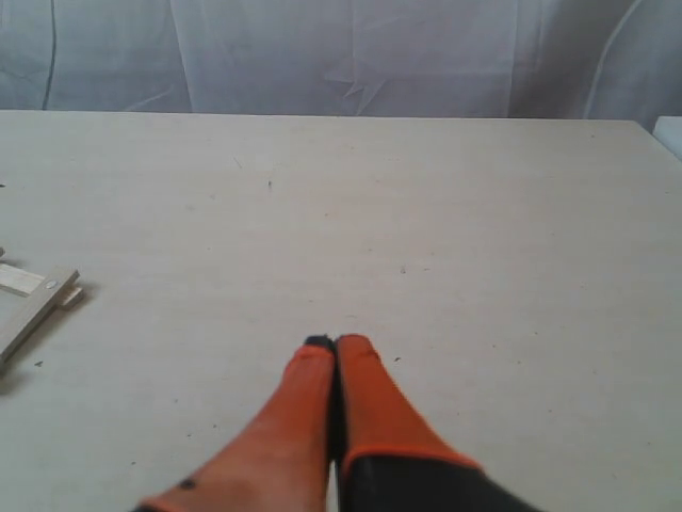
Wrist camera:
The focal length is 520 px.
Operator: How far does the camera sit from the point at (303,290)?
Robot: 0.392 m.
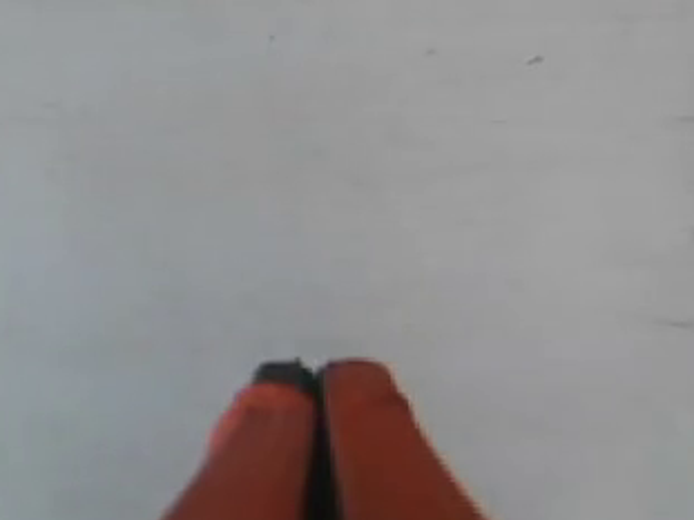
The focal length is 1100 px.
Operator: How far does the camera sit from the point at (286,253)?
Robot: 0.232 m.
